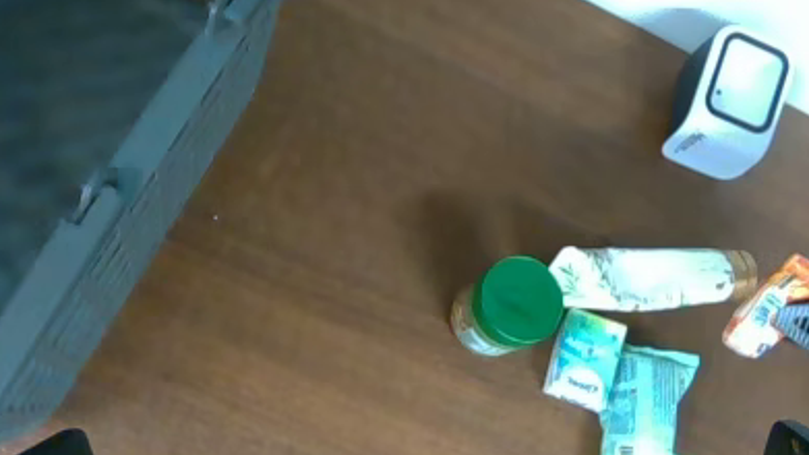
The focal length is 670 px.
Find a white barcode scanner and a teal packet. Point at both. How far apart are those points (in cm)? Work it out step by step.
White barcode scanner: pixel (733, 83), depth ≈ 64.3 cm
Teal packet: pixel (586, 350), depth ≈ 56.0 cm
Gap in the image plane ≈ 28.9 cm
Depth gap = 64.3 − 56.0 = 8.3 cm
Total distance = √(gap in the image plane² + depth gap²) = √(28.9² + 8.3²) = 30.1 cm
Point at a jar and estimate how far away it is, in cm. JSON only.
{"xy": [507, 309], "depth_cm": 50.1}
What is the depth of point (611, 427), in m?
0.551
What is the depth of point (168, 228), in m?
0.534
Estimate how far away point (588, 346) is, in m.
0.561
